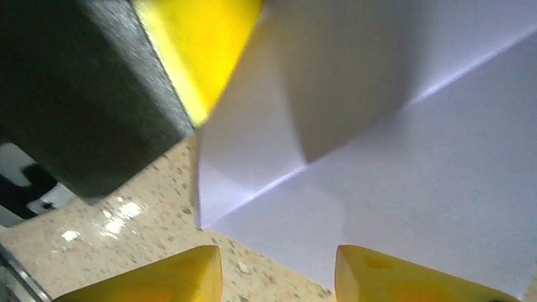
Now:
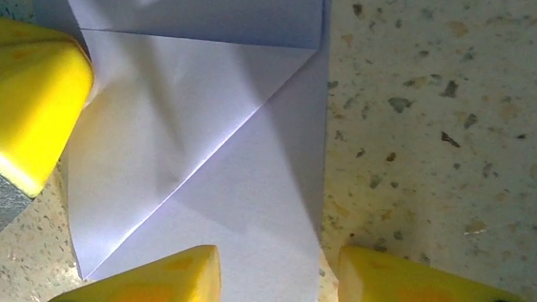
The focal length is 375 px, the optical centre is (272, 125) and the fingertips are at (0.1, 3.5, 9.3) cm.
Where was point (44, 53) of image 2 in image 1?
out of view
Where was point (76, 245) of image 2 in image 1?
[203, 190]
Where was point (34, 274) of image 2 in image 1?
[140, 214]
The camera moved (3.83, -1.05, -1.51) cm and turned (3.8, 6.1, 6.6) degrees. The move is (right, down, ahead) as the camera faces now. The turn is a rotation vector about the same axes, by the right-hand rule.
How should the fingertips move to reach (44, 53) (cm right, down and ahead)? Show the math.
In image 1: out of view, so can't triangulate
Depth ≈ 9.7 cm
Right of the camera = (x - centre x) × depth / focal length = (44 - 272) × 9.7 / 375 = -5.9 cm
Down from the camera = (y - centre y) × depth / focal length = (53 - 125) × 9.7 / 375 = -1.9 cm
From the fingertips = (right, down, depth) - fingertips = (-5.9, -1.9, 9.7) - (0.1, 3.5, 9.3) = (-6.0, -5.4, 0.4) cm
Would the fingertips close on that exact spot? no
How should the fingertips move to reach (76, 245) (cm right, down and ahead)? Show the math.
In image 1: (203, 190)
Lens distortion: small
Without the rotation = (203, 190) rotated by (-3.8, -6.1, -6.6) degrees = (169, 228)
Disparity in x = 169 - 76 = 93 px
Pixels from centre = 169 - 272 = -103 px
Depth = (focal length × move right - pixels from centre × move ahead) / disparity = (375 × 3.83 - (-103) × (-1.51)) / 93 = (1436.25 - 155.53) / 93 = 1280.72 / 93 = 13.8 cm
Right of the camera = (x - centre x) × depth / focal length = (76 - 272) × 13.8 / 375 = -7.2 cm
Down from the camera = (y - centre y) × depth / focal length = (245 - 125) × 13.8 / 375 = 4.4 cm
From the fingertips = (right, down, depth) - fingertips = (-7.2, 4.4, 13.8) - (0.1, 3.5, 9.3) = (-7.3, 0.9, 4.5) cm
Would the fingertips close on that exact spot? no
